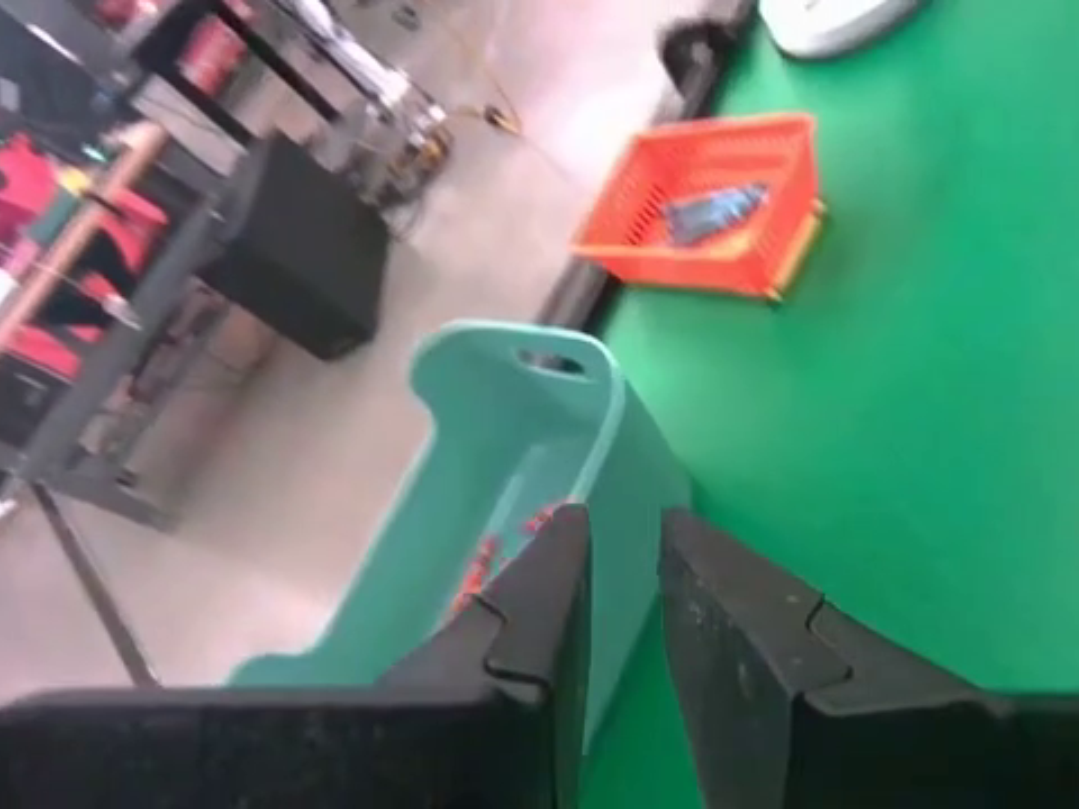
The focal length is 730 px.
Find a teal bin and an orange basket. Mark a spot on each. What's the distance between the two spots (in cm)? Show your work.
Teal bin: at (545, 439), depth ≈ 50.1 cm
Orange basket: at (695, 158), depth ≈ 53.2 cm
Offset across the image ≈ 23.2 cm
Depth offset = 53.2 − 50.1 = 3.1 cm
Straight-line distance = √(offset across the image² + depth offset²) = √(23.2² + 3.1²) = 23.4 cm
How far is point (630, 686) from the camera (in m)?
0.395
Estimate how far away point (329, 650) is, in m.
0.450
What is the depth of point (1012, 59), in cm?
44.9
